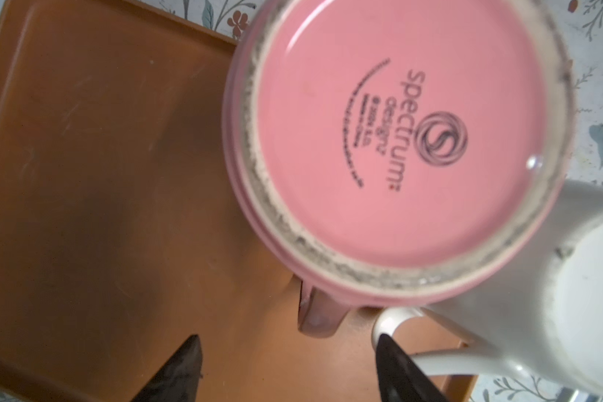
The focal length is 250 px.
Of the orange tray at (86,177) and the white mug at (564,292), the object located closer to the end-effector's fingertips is the white mug.
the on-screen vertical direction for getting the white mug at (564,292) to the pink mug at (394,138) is up
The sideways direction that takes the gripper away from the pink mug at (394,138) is left.
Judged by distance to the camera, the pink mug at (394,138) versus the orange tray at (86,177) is closer.
